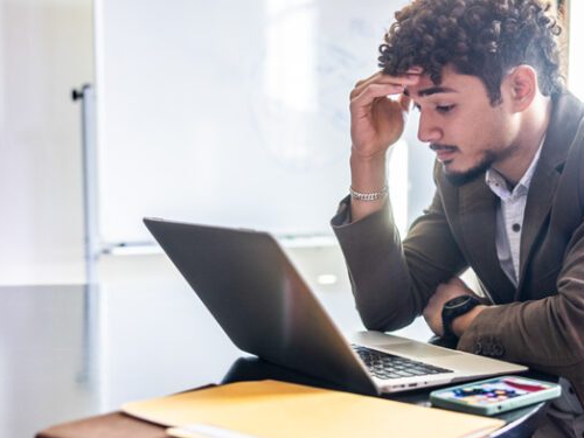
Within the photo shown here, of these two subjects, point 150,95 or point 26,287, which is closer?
point 26,287

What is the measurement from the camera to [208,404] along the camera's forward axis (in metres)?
0.67

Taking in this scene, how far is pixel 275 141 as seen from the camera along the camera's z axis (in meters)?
3.16

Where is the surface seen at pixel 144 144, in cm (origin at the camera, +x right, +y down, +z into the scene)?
(-53, -27, 293)

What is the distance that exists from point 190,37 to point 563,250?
2.16 meters

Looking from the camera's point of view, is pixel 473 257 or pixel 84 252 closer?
pixel 473 257

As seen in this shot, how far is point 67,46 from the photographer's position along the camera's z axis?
2.95 meters

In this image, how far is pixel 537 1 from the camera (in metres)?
1.30

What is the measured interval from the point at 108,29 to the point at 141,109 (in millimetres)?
294

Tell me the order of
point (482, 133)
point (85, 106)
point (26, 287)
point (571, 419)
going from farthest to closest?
1. point (85, 106)
2. point (26, 287)
3. point (482, 133)
4. point (571, 419)

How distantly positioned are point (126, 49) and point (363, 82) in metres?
1.75

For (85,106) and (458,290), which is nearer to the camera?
(458,290)

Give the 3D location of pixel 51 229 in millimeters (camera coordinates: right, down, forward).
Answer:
(-873, 39, 2988)

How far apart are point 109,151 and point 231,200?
50 centimetres

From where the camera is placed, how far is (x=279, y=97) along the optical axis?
314 cm

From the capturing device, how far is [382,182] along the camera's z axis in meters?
1.27

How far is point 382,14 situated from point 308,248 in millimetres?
1029

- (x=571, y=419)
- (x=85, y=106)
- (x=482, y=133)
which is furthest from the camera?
(x=85, y=106)

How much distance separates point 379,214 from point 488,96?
9.8 inches

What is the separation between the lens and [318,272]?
3.35 metres

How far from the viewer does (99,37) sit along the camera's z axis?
111 inches

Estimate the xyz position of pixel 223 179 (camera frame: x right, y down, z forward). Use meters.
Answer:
(-0.26, -0.15, 3.08)

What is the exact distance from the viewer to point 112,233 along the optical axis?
2.92 m
